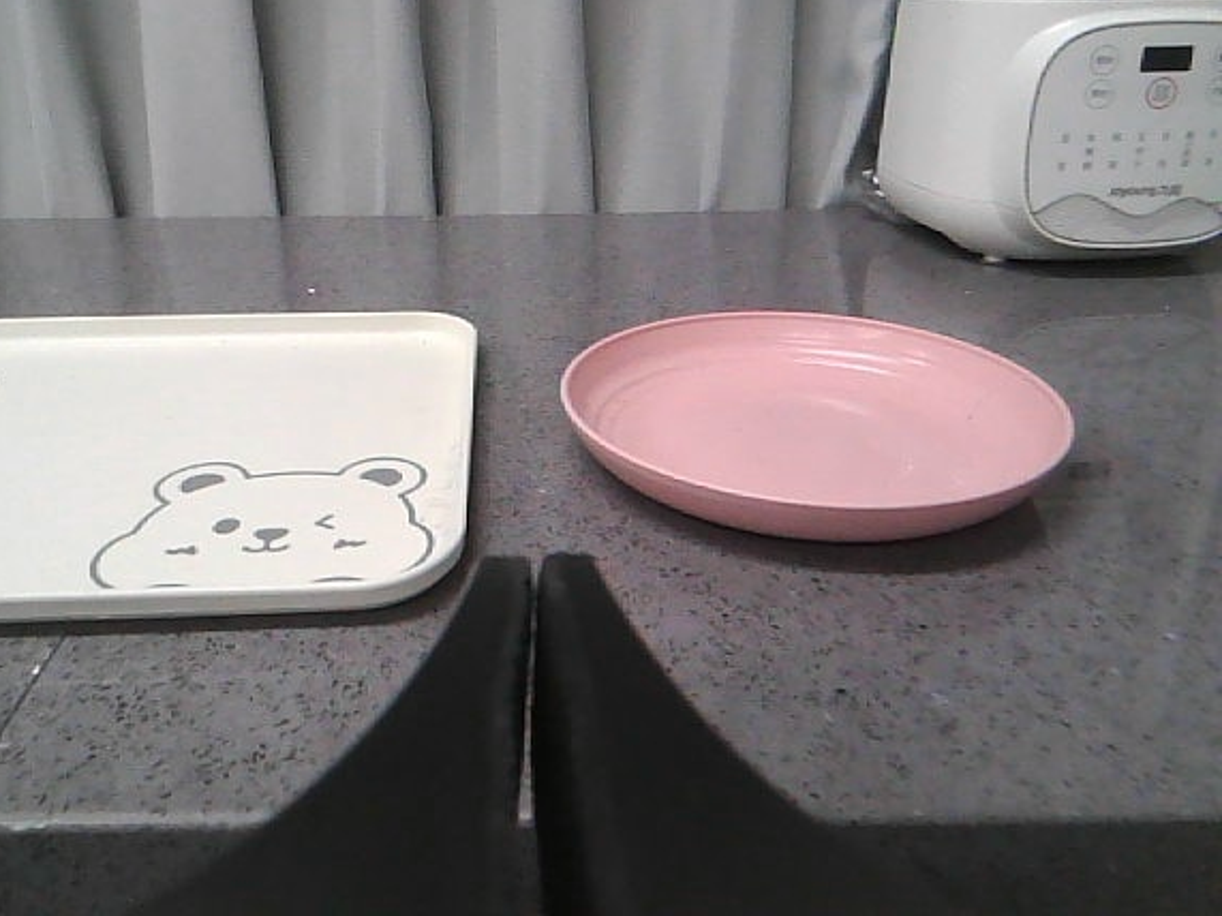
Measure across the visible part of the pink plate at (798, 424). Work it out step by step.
Actual size ≈ 18.7 cm
Edges: (564, 402), (1066, 450)
Apparent size = √((1066 − 564)² + (450 − 402)²) = 504 px
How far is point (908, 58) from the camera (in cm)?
72.9
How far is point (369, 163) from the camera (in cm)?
85.2
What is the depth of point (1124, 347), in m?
0.554
